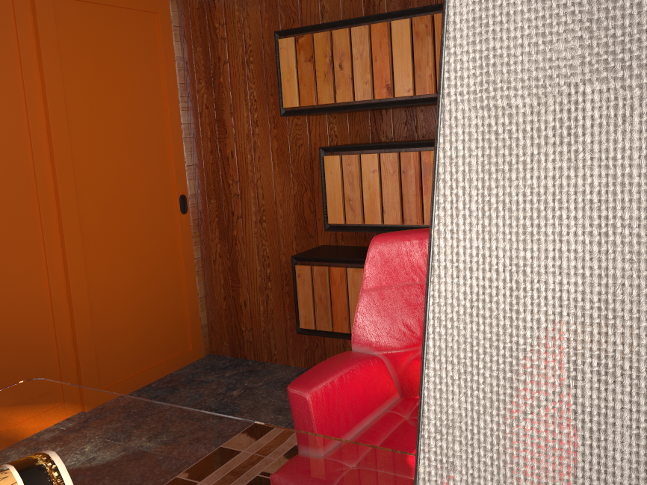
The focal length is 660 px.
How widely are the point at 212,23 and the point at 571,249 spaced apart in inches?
140

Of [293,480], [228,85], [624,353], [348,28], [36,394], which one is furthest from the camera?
[228,85]

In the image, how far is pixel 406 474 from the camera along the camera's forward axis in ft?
4.05

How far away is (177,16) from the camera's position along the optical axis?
3.67 metres

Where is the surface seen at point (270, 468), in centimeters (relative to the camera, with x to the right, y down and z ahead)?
(-10, 44, 129)

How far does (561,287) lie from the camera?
28 centimetres

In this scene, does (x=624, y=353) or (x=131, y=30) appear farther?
(x=131, y=30)

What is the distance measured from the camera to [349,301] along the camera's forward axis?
3058mm

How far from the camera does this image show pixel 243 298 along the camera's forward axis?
379 cm

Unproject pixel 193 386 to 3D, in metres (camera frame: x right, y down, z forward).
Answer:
(-0.68, 0.75, 3.49)

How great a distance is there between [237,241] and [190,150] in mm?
594

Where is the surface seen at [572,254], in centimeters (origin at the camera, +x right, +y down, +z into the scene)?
(10, 0, 28)

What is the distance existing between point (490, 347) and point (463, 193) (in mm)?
70

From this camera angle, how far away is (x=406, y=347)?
1950 mm

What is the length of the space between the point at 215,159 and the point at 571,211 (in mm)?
3541

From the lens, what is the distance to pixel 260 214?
3.62 m

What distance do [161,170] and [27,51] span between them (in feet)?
3.07

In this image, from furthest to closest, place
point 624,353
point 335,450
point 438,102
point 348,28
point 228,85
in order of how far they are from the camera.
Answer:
point 228,85
point 348,28
point 335,450
point 438,102
point 624,353

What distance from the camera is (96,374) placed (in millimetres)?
3260

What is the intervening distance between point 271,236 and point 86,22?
1.42 m

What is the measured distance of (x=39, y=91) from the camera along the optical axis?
297 cm

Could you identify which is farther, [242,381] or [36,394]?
[242,381]

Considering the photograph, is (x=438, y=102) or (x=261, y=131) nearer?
(x=438, y=102)
